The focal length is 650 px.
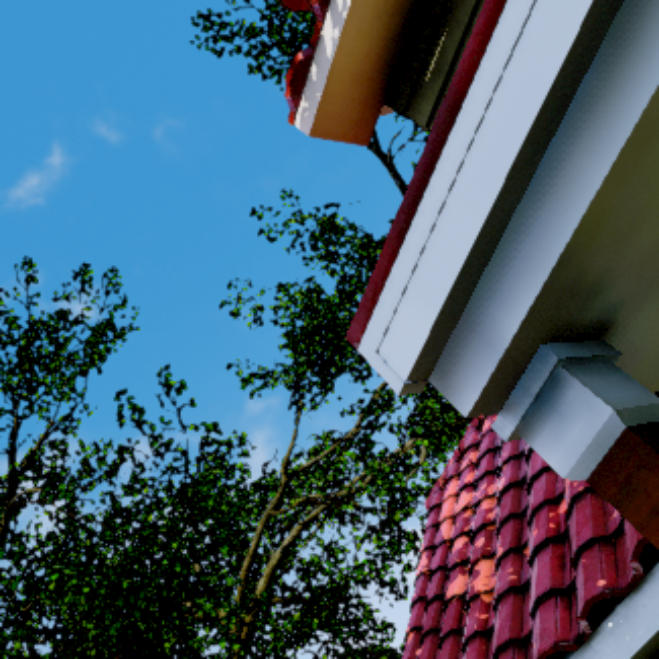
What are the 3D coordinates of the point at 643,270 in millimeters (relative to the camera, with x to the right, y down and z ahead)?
(577, -104, 1248)

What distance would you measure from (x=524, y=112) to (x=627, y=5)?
0.63 ft

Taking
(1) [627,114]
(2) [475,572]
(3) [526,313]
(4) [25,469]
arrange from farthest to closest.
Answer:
(4) [25,469] → (2) [475,572] → (3) [526,313] → (1) [627,114]

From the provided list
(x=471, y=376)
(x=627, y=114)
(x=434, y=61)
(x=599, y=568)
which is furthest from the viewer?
(x=434, y=61)

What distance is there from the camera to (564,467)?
3.93 feet

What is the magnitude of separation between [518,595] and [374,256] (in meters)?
26.2

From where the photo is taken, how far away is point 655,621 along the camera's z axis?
3.38 m

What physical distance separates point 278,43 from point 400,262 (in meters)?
28.5

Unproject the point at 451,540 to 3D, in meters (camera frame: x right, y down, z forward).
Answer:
(1.36, 2.41, 7.37)

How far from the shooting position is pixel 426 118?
4.03 metres

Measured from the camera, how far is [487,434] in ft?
25.0

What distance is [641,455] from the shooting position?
1104mm

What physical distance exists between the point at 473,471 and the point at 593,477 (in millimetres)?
6818

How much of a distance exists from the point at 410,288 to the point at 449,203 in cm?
18

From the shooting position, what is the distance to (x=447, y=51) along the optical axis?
3.90 m

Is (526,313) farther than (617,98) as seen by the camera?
Yes

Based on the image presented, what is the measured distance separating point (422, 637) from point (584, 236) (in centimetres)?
621

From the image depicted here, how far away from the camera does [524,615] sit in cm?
452

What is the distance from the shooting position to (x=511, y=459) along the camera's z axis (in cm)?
628

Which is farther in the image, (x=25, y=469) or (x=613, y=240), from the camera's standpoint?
(x=25, y=469)

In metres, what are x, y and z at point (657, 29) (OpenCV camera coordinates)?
(0.45, -0.41, 0.95)

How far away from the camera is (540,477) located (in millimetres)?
5264
